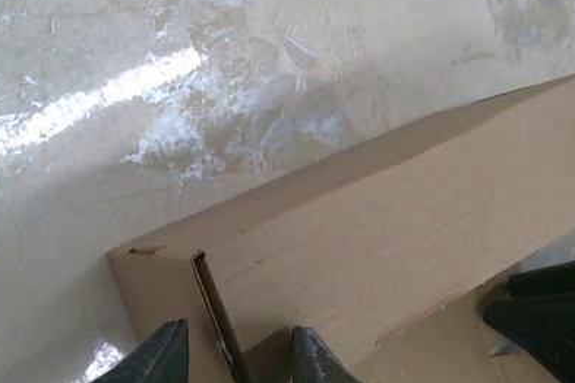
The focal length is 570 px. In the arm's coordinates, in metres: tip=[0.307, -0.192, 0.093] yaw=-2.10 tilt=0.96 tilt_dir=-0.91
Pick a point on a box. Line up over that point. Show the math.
Box: at (356, 243)
Going straight down, the gripper lands at: (238, 334)
Gap right in the image: about 0.033 m
Gap up in the image: about 0.024 m
Image right, in the arm's axes = (cos(yaw), sin(yaw)) = (cos(-2.10), sin(-2.10)) = (-0.505, -0.863)
Image up, in the arm's axes = (-sin(yaw), cos(yaw)) = (0.863, -0.505)
Move = gap right * image right + gap up * image up = 0.033 * (-0.505, -0.863) + 0.024 * (0.863, -0.505) = (0.004, -0.041) m
Target = tip + move = (0.307, -0.192) + (0.004, -0.041) = (0.311, -0.233) m
Length of the move = sqrt(0.004^2 + (-0.041)^2) = 0.041 m
Lined up before moving (within 0.02 m)? 0.041 >= 0.02, so no
